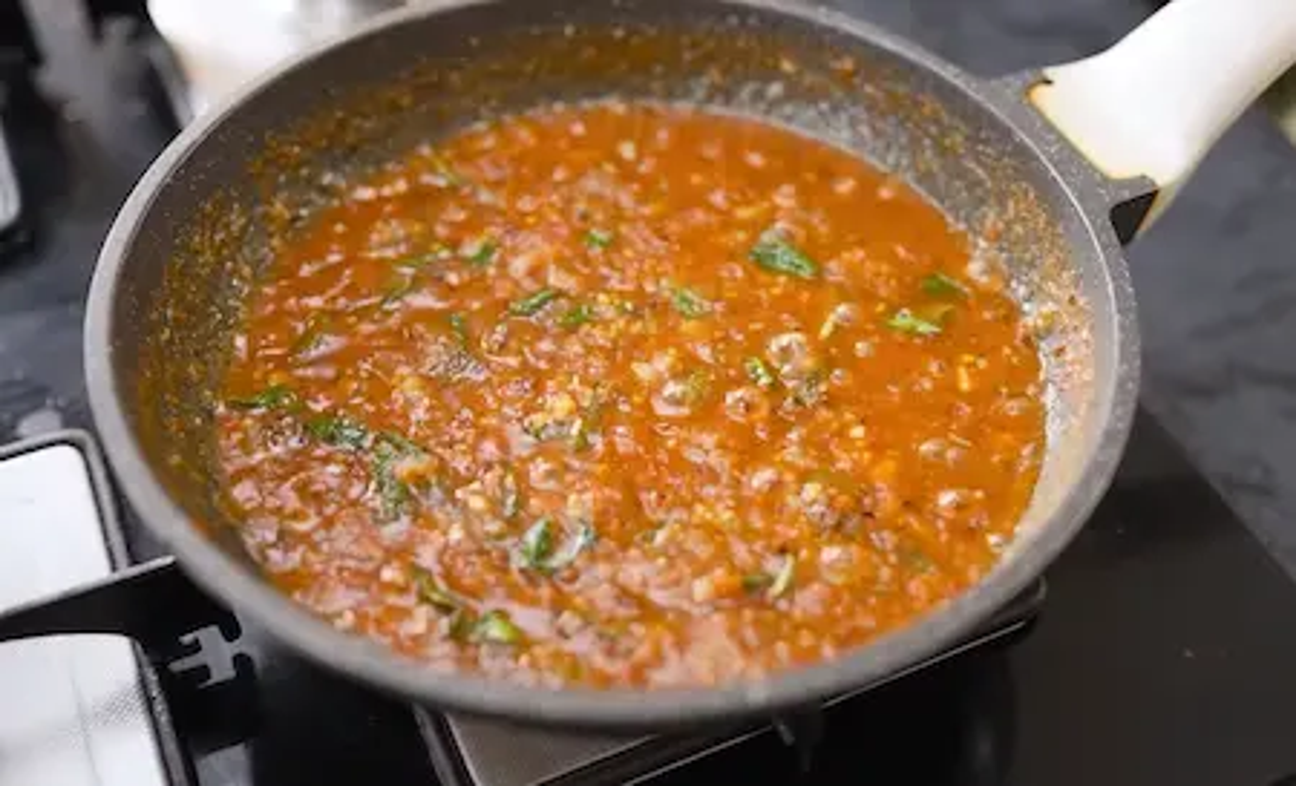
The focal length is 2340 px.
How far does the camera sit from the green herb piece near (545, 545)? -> 55.4 centimeters.
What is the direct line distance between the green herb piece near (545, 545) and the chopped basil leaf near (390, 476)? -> 4.3 centimeters.
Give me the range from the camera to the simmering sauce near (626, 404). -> 58.3 centimeters.
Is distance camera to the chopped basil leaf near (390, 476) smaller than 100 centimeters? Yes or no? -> Yes.
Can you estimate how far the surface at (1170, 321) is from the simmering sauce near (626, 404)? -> 20.4 centimeters.
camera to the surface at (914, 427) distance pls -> 58.3 centimeters.
